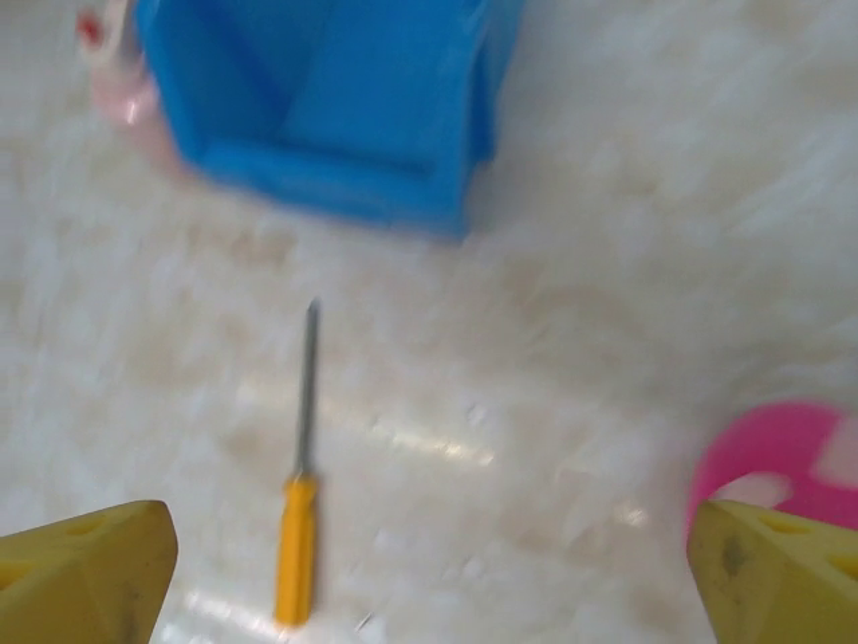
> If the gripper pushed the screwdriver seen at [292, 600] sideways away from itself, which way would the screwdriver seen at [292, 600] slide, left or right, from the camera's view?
Left
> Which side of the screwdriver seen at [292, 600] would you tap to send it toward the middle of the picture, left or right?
Left
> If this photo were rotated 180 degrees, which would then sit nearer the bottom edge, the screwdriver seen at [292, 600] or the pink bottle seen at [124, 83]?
The pink bottle
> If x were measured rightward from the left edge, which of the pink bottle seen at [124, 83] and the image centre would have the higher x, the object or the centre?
The centre
